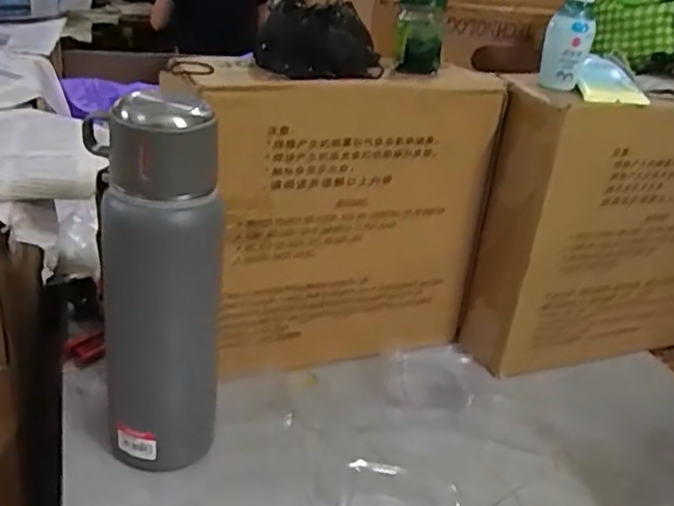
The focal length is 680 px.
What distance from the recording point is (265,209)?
56.9cm

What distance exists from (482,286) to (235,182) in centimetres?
28.9

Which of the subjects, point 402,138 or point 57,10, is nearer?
point 402,138

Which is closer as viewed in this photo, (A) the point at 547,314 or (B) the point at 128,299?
(B) the point at 128,299

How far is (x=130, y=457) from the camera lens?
51.0 cm

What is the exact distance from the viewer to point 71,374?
60.7 cm

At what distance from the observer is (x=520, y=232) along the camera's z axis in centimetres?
63.1

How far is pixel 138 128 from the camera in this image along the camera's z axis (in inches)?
15.82

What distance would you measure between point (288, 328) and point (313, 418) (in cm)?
8.8

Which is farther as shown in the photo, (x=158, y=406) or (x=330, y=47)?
(x=330, y=47)

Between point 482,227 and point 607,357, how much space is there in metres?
0.214

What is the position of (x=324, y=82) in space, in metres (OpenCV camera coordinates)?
(-0.010, -0.136, 0.544)

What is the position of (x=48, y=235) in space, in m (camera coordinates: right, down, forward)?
(-0.246, -0.015, 0.572)

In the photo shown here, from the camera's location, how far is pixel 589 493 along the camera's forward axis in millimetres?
551

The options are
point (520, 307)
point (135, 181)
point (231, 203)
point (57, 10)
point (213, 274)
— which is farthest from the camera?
point (57, 10)

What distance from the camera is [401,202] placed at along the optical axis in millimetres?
623

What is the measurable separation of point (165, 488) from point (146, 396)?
0.072m

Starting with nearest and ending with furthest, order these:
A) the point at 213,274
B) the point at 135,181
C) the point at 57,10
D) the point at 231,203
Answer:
1. the point at 135,181
2. the point at 213,274
3. the point at 231,203
4. the point at 57,10

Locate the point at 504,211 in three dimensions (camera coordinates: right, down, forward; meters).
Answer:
(0.158, -0.039, 0.648)

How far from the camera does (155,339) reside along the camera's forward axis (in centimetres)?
47.7

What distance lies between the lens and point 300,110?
0.542 meters

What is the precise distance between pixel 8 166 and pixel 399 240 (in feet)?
1.172

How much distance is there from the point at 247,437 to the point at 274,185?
0.699 ft
